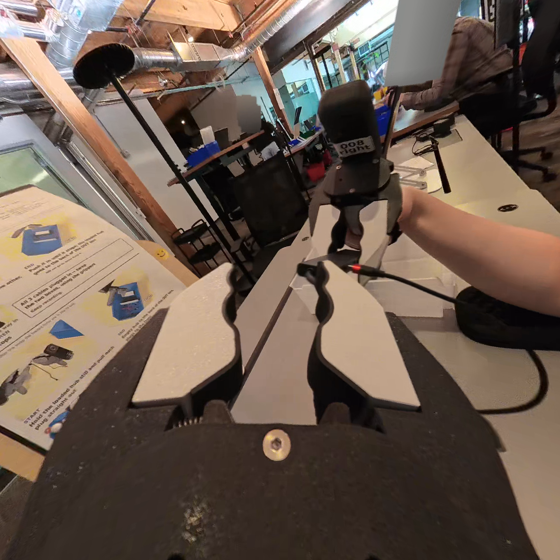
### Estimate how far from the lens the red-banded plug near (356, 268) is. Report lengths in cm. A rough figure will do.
19 centimetres

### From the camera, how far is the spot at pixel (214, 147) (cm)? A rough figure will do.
227 centimetres

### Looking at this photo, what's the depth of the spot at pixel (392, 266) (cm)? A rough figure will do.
58 centimetres

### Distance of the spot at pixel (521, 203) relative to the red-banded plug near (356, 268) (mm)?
645 millimetres

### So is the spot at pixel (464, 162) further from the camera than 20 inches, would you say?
yes

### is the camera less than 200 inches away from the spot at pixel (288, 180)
yes

